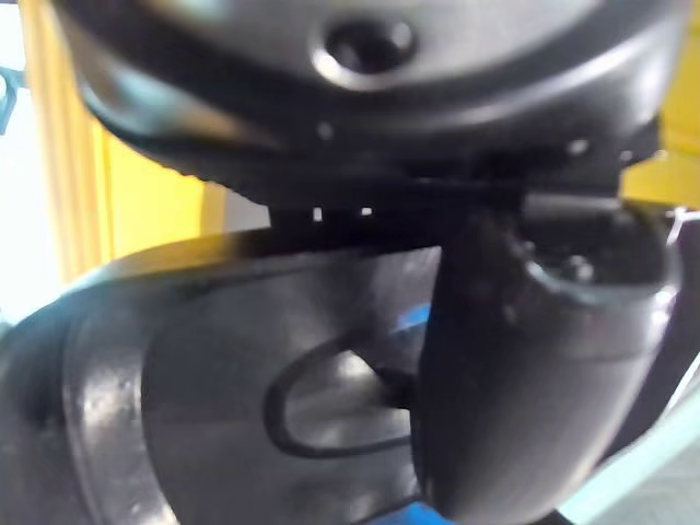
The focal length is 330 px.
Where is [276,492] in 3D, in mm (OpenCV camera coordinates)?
(-25, 60, 93)

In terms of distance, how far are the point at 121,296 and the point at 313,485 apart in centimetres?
7.4

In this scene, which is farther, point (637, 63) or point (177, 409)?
point (177, 409)

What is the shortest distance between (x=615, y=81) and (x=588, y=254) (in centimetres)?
2.2

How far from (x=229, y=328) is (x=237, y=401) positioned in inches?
0.77

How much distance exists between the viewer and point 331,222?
3.20 inches

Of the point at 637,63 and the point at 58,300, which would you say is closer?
the point at 637,63

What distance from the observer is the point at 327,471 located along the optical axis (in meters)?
0.10

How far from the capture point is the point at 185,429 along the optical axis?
0.08m

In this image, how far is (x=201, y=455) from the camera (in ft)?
0.26

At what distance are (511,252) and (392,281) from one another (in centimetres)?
3.5

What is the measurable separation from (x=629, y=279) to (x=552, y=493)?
4.4 centimetres

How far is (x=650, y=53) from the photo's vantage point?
37mm

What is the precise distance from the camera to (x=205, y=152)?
0.05 metres

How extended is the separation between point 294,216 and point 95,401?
0.187 feet

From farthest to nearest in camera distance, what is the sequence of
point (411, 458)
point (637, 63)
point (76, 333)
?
1. point (411, 458)
2. point (76, 333)
3. point (637, 63)

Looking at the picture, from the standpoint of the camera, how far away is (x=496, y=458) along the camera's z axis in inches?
2.40

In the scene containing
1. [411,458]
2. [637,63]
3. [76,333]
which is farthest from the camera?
[411,458]

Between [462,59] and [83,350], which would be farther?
[83,350]

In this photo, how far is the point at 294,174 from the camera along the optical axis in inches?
2.22

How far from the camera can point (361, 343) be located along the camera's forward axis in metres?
0.09

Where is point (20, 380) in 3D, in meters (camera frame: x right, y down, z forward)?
(-0.062, 0.018, 0.058)

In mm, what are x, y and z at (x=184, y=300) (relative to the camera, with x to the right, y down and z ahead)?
(-38, 4, 69)
